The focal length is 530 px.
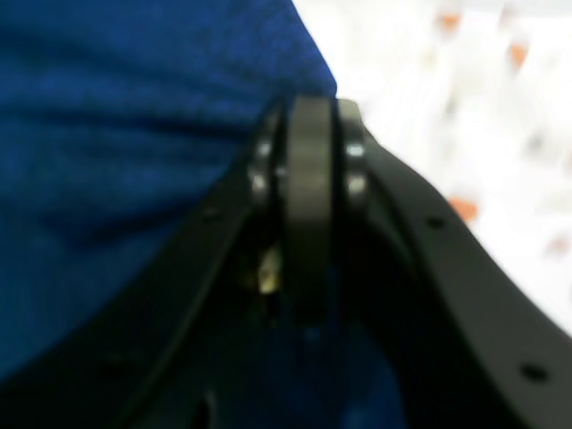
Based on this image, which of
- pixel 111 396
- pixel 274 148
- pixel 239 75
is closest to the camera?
pixel 111 396

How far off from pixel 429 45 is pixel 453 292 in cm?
11.6

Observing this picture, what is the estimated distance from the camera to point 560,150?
0.160 m

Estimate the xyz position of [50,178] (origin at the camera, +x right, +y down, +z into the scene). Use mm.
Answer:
(-63, -10, 144)

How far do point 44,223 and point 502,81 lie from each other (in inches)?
5.55

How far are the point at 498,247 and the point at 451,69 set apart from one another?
0.058 m

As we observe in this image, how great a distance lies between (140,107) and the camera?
0.140 meters

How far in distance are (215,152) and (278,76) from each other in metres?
0.026

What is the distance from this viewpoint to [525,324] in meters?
0.063

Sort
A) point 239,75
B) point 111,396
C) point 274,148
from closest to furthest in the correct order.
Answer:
1. point 111,396
2. point 274,148
3. point 239,75

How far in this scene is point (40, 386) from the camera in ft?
0.189

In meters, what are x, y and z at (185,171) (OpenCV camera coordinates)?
(-0.026, -0.012, 0.141)

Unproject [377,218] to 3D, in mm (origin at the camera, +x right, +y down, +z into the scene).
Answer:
(15, 1, 87)

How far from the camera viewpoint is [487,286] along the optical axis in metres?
0.069

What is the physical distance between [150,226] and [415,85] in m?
0.091

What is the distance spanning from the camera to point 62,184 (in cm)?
14.4

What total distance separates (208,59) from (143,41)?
0.018 meters

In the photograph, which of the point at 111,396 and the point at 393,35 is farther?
the point at 393,35

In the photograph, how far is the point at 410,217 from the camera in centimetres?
8.2

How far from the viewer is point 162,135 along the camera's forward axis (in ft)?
0.464

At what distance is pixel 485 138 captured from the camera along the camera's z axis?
6.36 inches

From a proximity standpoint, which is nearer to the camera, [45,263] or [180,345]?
[180,345]

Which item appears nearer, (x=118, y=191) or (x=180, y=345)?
(x=180, y=345)
